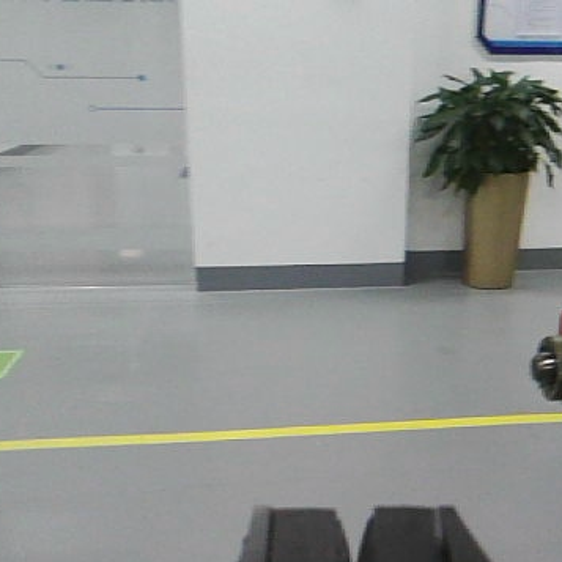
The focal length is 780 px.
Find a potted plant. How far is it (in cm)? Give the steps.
Location: (496, 125)
Opposite edges: (465, 280), (502, 71)
Apparent size = √((502 − 465)² + (280 − 71)²) = 212 px
Actual size ≈ 90.1 cm
Depth = focal length × actual size / apparent size = 780 × 90.1 / 212 = 331.5 cm
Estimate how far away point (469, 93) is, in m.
3.232
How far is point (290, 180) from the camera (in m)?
3.352
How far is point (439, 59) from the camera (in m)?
3.411
